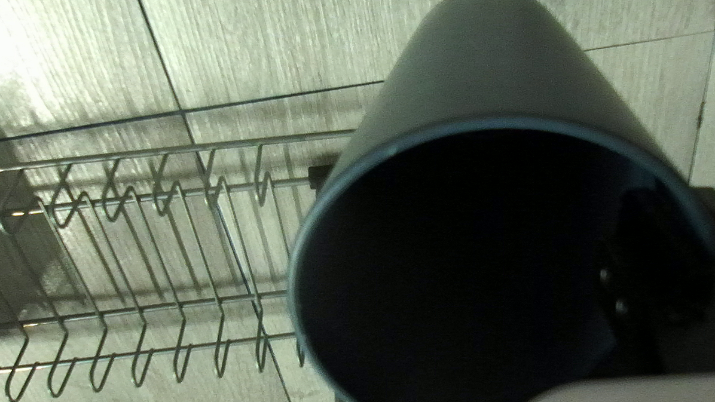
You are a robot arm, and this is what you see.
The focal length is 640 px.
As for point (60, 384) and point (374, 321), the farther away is point (60, 384).
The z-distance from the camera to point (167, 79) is 36.3 centimetres.
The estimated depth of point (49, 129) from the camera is 37.8 centimetres.
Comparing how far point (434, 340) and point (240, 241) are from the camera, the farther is point (240, 241).
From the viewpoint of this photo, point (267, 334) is 47.8 centimetres away.
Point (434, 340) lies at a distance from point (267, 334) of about 33.5 centimetres.
